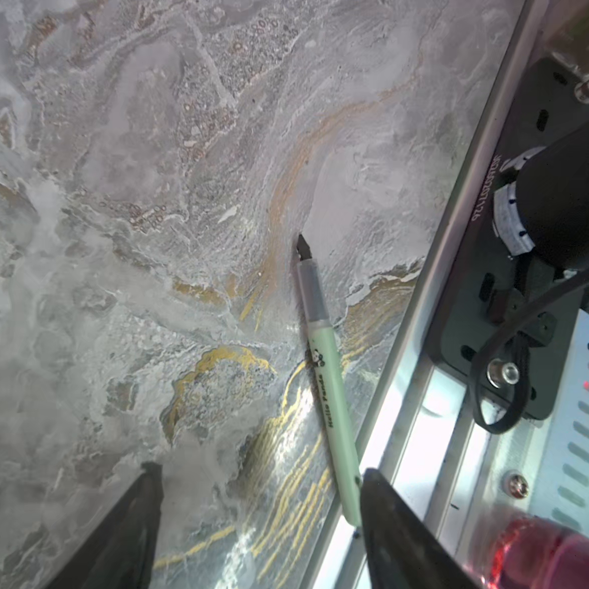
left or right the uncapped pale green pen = Right.
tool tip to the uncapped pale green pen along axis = 6 centimetres.
